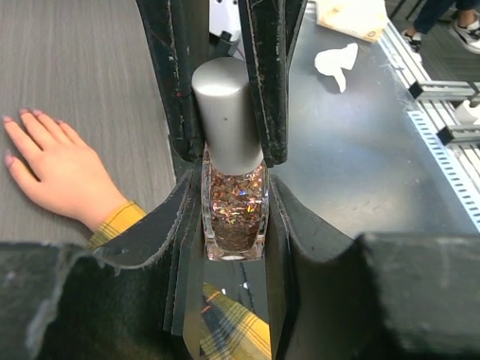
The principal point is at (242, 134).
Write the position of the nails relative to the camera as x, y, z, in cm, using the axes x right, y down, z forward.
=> [-28.4, -1.9, 44.3]
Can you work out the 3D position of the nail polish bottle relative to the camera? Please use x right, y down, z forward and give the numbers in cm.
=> [-0.2, 2.8, 11.1]
